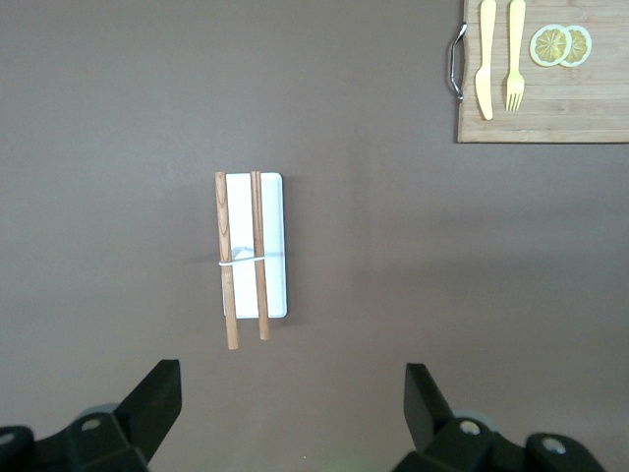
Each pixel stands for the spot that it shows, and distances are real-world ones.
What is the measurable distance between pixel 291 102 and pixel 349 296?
1.073 feet

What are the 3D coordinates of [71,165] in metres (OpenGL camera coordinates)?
(-0.396, 0.120, -0.607)

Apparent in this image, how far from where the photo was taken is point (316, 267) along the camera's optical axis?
0.635m

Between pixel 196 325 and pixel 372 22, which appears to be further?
pixel 196 325

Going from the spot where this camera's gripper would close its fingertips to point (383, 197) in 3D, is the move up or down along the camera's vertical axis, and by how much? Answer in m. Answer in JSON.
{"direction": "up", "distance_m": 0.132}

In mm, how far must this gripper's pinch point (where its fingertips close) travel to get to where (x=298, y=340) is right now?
503

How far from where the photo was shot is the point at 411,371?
142mm

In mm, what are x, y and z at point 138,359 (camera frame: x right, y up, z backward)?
(-312, -207, -658)

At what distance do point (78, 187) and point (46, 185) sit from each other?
51mm

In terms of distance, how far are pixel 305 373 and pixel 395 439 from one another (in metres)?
0.207

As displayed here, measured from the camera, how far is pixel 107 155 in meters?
0.605

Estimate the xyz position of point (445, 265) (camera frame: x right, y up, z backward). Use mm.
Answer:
(214, -43, -635)

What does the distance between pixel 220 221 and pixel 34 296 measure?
40.0cm

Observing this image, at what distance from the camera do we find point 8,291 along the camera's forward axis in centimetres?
63.8

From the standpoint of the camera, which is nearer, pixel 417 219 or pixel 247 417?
pixel 417 219

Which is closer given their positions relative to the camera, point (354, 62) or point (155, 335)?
point (354, 62)

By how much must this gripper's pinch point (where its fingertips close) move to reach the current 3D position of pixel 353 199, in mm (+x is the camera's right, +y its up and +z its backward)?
(68, 129, -453)

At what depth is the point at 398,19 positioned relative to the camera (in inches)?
22.67

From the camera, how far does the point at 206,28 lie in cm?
57.7

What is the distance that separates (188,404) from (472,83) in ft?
2.344

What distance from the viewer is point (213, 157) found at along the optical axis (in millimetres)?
607

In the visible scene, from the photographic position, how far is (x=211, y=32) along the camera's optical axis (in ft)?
1.897

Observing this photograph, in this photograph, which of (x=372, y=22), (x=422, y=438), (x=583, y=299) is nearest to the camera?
(x=422, y=438)

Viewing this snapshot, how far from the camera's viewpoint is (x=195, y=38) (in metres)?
0.579

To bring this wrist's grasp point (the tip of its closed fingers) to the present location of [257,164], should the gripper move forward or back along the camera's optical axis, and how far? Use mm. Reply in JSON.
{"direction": "forward", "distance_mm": 445}

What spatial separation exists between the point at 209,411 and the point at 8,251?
434 mm

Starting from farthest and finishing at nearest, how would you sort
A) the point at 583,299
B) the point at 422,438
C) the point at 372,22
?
the point at 583,299, the point at 372,22, the point at 422,438
